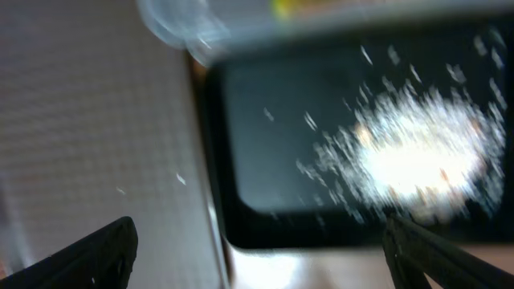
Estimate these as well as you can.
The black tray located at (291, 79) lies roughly 7.4 inches from the fingertips.
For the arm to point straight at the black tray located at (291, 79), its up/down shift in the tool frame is 0.9 inches up.
